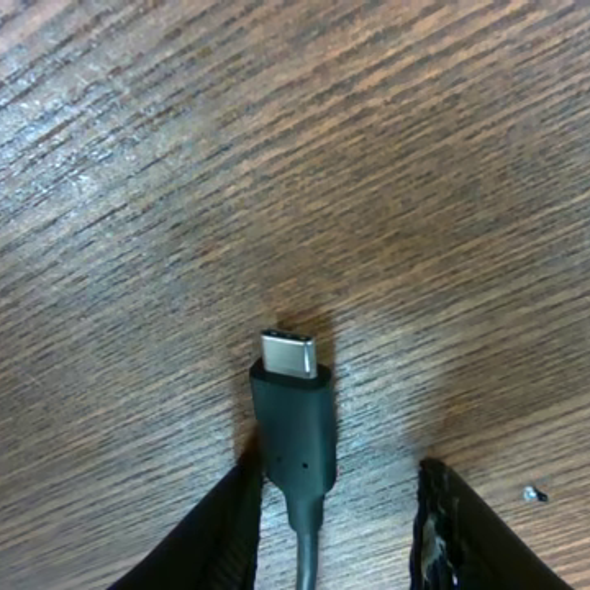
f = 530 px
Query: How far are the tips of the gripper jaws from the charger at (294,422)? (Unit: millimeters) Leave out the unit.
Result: 20
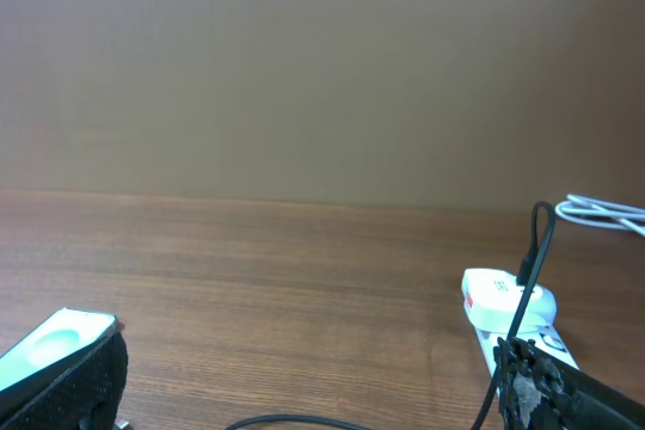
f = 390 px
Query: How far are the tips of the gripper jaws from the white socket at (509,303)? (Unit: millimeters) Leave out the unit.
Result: 282
